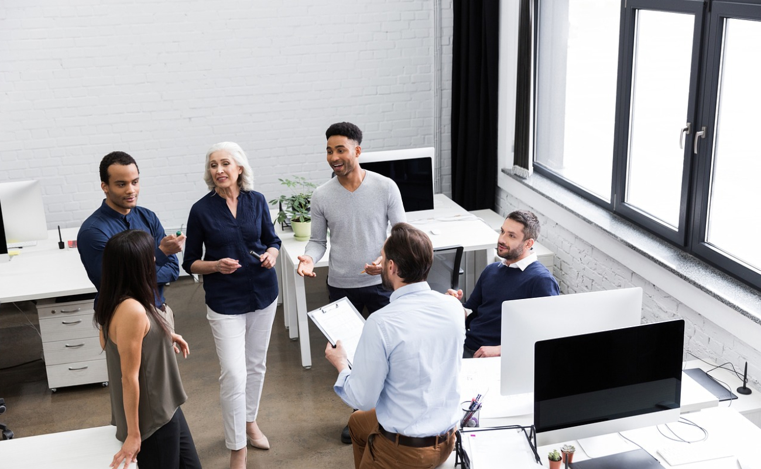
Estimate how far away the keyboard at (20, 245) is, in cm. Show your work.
Opposite edges: (7, 246), (37, 243)
Real span ≈ 19.7 cm
Apparent span = sqrt((37 - 7)^2 + (246 - 243)^2) = 30 px
Focal length ≈ 710 px
Depth = focal length * real span / apparent span = 710 * 19.7 / 30 = 466.2 cm
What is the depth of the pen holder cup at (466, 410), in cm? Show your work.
Opposite edges: (471, 400), (471, 427)
Real span ≈ 9.7 cm
Apparent span = 427 - 400 = 27 px
Depth = focal length * real span / apparent span = 710 * 9.7 / 27 = 255.1 cm
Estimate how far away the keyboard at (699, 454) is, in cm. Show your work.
Opposite edges: (662, 457), (727, 447)
Real span ≈ 21.9 cm
Apparent span = sqrt((727 - 662)^2 + (457 - 447)^2) = 66 px
Depth = focal length * real span / apparent span = 710 * 21.9 / 66 = 235.6 cm
